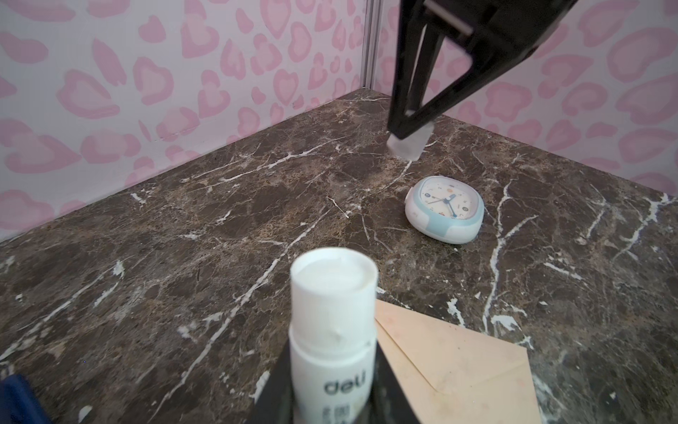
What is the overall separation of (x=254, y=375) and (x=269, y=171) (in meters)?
0.297

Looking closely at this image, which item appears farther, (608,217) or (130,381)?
(608,217)

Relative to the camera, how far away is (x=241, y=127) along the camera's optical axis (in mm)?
525

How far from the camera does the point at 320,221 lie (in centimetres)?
34.8

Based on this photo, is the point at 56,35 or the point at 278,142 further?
the point at 278,142

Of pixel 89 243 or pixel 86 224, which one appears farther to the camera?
pixel 86 224

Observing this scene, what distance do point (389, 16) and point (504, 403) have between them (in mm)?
763

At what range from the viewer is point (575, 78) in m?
0.471

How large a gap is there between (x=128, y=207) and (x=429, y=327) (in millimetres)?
445

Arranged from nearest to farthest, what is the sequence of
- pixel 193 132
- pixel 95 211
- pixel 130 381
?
1. pixel 130 381
2. pixel 95 211
3. pixel 193 132

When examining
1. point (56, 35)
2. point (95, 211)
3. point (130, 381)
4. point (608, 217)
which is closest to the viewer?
point (130, 381)

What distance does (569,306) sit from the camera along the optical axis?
0.276m

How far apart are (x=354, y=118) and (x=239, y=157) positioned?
281 millimetres

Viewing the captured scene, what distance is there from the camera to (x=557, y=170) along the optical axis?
0.452 m

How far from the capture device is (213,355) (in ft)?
0.742

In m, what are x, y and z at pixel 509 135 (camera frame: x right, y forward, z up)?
(0.405, 0.582, 0.171)

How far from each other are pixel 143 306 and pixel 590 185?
682mm

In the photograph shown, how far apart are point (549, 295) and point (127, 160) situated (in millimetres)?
641

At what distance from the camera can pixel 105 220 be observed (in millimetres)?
337

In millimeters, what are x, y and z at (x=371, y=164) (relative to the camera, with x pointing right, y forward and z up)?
(58, 448, 83)

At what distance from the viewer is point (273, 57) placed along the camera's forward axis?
1.669 feet

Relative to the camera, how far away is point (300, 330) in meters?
0.059

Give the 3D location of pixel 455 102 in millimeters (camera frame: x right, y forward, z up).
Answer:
(65, 137, 58)
